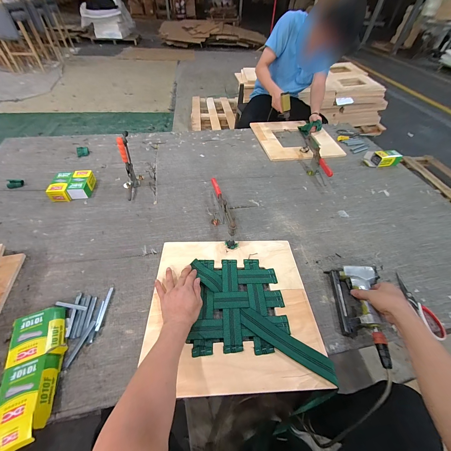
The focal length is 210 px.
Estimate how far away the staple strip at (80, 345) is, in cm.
50.1
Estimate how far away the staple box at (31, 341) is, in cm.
50.0
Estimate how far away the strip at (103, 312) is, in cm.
56.5
